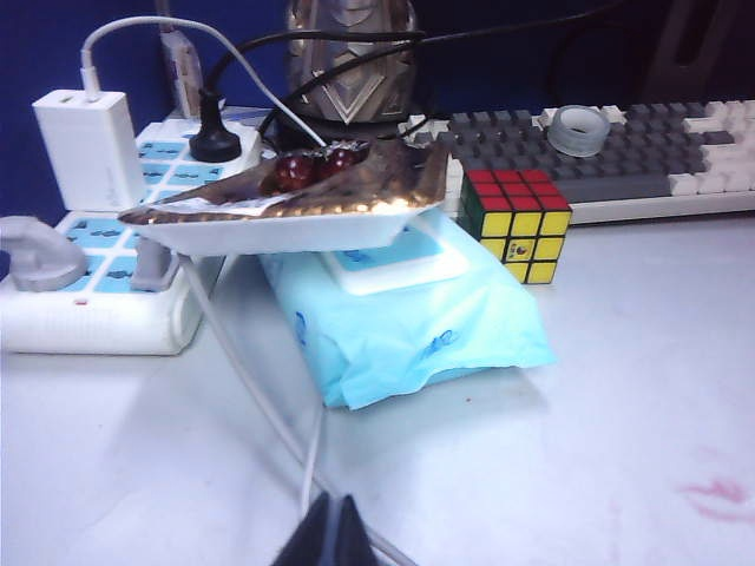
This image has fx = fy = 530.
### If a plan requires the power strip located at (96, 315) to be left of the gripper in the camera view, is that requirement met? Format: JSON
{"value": "yes"}

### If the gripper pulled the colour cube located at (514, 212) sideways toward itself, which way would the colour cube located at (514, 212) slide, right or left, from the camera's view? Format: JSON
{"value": "left"}

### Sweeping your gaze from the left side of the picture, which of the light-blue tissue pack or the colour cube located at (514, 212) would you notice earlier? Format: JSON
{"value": "the light-blue tissue pack"}

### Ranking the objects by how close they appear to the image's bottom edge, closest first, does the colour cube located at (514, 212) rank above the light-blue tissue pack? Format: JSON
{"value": "no"}

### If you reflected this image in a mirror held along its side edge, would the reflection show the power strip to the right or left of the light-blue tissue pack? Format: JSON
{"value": "right"}

